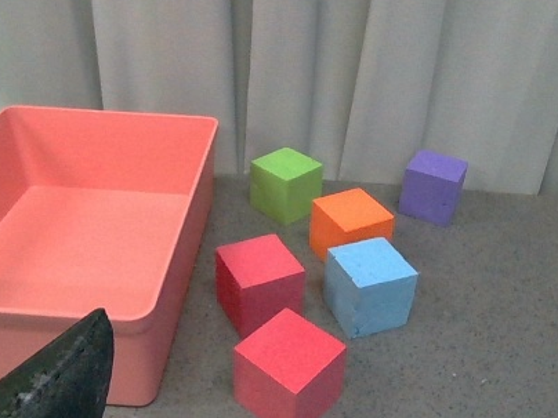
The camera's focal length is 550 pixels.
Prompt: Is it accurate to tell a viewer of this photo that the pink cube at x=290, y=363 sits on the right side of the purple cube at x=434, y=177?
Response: no

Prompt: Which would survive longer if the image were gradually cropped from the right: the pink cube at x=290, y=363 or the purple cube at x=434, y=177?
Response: the pink cube

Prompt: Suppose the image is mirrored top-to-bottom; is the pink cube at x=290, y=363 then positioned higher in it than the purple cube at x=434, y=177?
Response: yes

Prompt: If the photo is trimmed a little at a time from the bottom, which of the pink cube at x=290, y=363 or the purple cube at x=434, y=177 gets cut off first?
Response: the pink cube

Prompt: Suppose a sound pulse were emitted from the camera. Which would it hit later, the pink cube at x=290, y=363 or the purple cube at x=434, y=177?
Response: the purple cube

